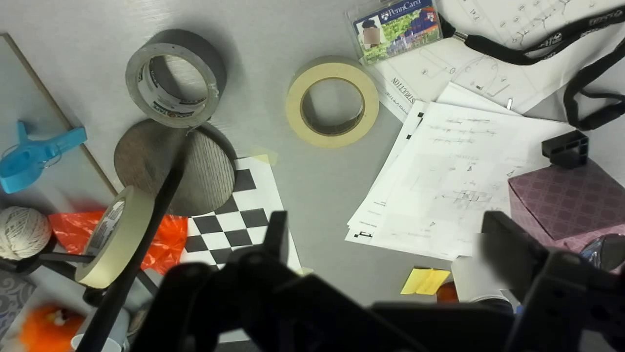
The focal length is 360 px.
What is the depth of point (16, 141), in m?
0.50
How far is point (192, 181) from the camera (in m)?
0.54
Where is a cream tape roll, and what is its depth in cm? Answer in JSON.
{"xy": [118, 233], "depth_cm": 35.1}
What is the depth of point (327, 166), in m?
0.54
